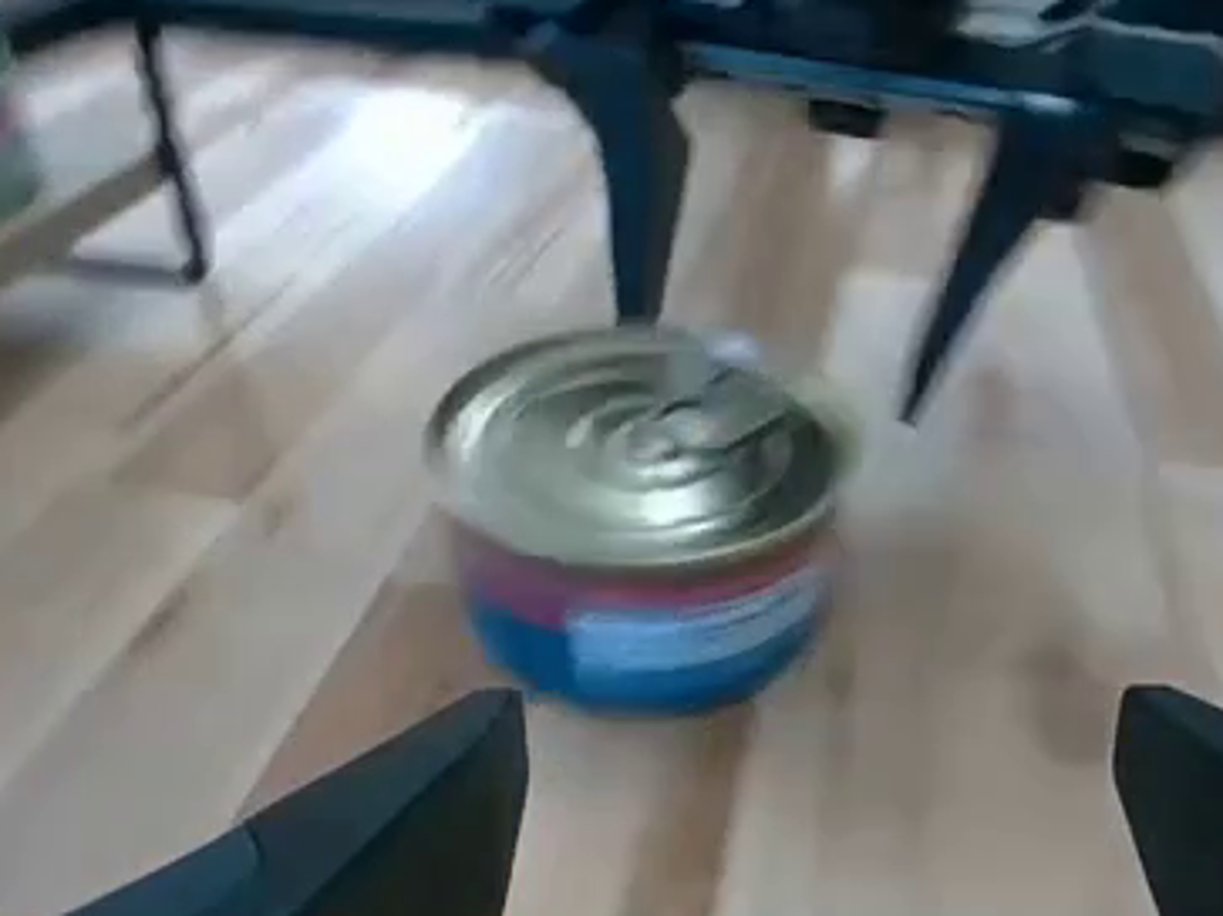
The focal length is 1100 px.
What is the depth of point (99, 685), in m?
0.216
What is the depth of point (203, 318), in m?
0.334
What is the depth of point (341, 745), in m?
0.206
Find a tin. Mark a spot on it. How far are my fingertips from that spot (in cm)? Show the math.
Where the fingertips would meet: at (836, 744), depth ≈ 11.0 cm
Tin: at (638, 543), depth ≈ 19.2 cm
Forward = object depth − fingertip depth = 19.2 − 11.0 = 8.2 cm
Right of the fingertips ≈ -2.7 cm
Down from the fingertips ≈ -2.1 cm
Straight-line distance = √(forward² + right² + down²) = √(8.2² + (-2.7)² + (-2.1)²) = 8.9 cm
